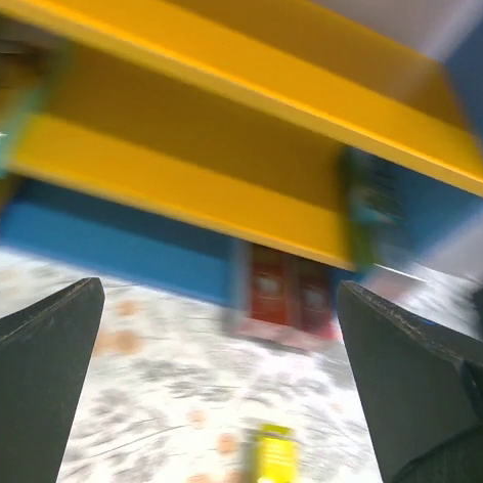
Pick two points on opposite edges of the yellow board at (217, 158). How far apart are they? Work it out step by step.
Physical size ≈ 31.6 cm
Endpoints: (45, 108), (342, 195)
Size in pixels = sqrt((342 - 45)^2 + (195 - 108)^2) = 309 px
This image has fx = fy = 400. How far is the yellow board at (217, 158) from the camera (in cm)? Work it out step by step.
Distance from the camera = focal length * physical size / size in pixels = 400 * 31.6 / 309 = 40.9 cm
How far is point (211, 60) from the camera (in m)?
0.26
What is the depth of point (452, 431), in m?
0.07
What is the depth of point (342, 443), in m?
0.44
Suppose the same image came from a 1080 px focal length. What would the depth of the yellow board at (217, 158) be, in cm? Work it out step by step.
Distance from the camera = focal length * physical size / size in pixels = 1080 * 31.6 / 309 = 110.4 cm
